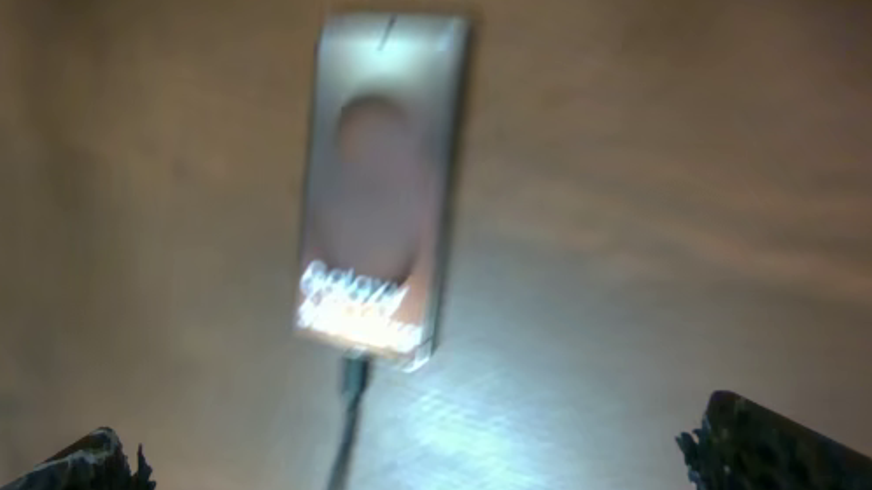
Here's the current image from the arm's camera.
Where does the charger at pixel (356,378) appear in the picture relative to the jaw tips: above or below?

Above

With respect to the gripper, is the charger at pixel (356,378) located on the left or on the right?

Left

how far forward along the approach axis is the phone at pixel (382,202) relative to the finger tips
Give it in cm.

About 19.9 cm

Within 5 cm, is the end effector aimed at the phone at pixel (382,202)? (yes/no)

Yes

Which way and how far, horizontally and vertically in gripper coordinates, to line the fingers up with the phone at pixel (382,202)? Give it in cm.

Left by 0.6 cm, down by 2.5 cm

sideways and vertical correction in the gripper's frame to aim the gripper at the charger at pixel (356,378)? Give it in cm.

Left by 2.1 cm, down by 12.2 cm

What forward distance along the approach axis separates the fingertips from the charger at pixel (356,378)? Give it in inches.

About 7.2 in

